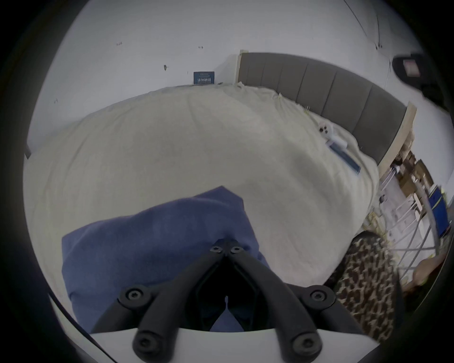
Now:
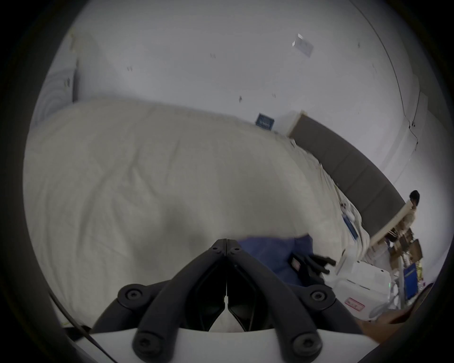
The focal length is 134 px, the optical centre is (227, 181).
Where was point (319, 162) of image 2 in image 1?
[276, 93]
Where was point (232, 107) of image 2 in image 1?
[160, 80]
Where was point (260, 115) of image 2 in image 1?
[195, 73]
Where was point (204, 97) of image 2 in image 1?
[129, 85]
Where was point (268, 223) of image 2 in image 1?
[152, 195]
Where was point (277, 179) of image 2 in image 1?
[195, 124]
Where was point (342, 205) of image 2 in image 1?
[321, 130]
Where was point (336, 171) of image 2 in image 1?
[300, 93]
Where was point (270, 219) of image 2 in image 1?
[159, 187]
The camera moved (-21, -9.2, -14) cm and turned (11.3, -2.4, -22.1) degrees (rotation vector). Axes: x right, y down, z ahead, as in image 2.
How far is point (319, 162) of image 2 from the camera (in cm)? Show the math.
Match in image 1: (276, 93)
Lens distortion: too large to triangulate
Estimated depth ≈ 82.0 cm
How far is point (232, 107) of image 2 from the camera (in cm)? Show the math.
Match in image 1: (160, 80)
Lens distortion: too large to triangulate
Estimated depth ≈ 103.2 cm
